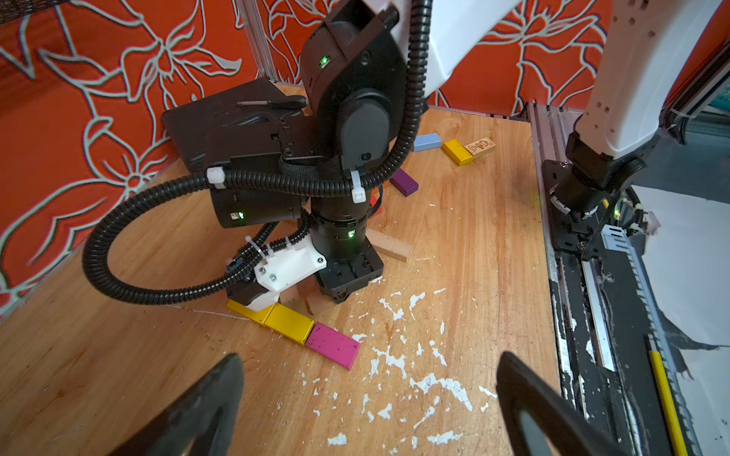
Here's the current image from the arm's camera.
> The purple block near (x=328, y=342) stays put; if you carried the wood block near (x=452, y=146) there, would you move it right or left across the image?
left
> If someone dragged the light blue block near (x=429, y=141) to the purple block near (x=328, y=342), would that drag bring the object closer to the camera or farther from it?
closer
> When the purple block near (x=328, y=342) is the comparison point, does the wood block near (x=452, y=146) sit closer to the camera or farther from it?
farther
